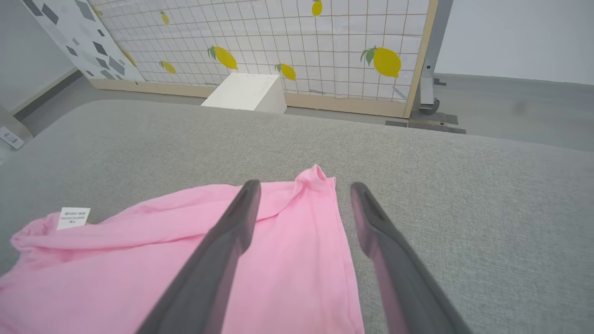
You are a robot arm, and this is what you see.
how far between the point at 193,116 and the point at 351,236
Give it in centimetres. A rough figure will do. about 32 centimetres
Measured from the camera, is the point at 351,236 farther than the point at 193,116? True or false? false
Depth reading at the point at 511,315 in centimetres? A rough figure will do. about 15 centimetres
Which of these is closer to the viewer: the point at 272,264 or the point at 178,61? the point at 272,264
